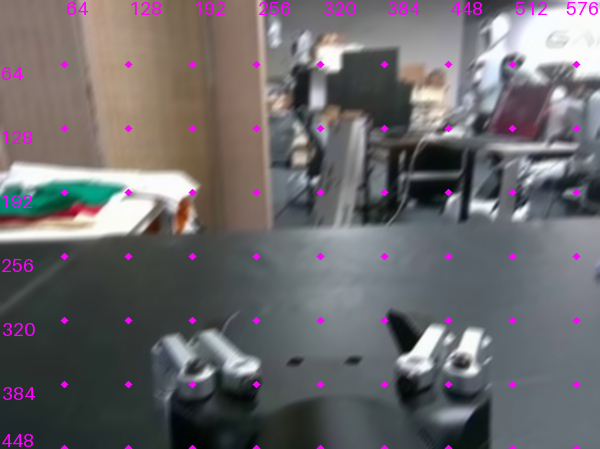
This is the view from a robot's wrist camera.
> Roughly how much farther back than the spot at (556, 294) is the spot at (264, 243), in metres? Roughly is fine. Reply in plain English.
Depth difference is 0.15 meters.
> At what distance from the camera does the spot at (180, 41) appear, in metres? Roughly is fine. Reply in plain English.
About 1.66 meters from the camera.
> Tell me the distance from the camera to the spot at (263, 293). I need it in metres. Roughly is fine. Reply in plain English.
0.41 meters from the camera.
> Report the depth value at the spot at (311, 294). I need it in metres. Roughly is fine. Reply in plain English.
About 0.41 meters.
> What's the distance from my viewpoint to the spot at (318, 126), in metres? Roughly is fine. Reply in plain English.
That's 3.69 meters.
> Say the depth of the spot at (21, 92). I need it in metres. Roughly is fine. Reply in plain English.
About 1.65 meters from the camera.
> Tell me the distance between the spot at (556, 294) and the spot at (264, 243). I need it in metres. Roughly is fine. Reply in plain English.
Just about 0.34 meters.
